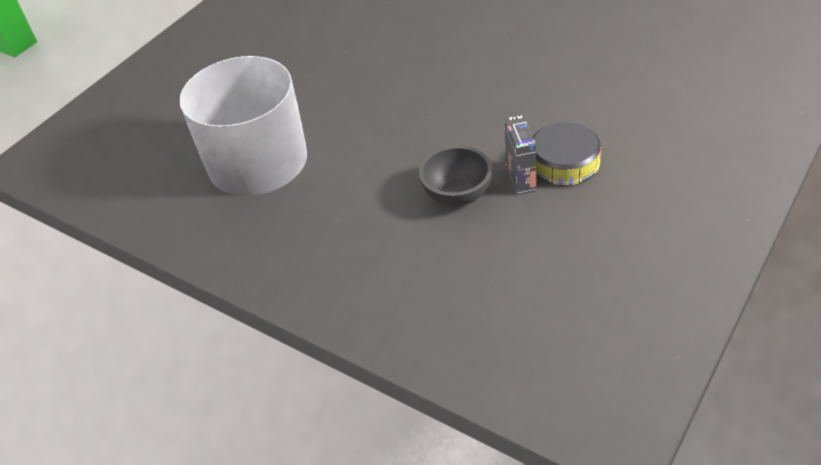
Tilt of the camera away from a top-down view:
44°
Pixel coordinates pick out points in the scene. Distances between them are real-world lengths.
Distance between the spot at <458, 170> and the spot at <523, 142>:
11 cm
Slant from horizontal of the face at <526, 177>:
90°
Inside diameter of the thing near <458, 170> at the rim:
8 cm
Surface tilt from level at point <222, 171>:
88°
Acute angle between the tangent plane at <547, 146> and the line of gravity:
90°
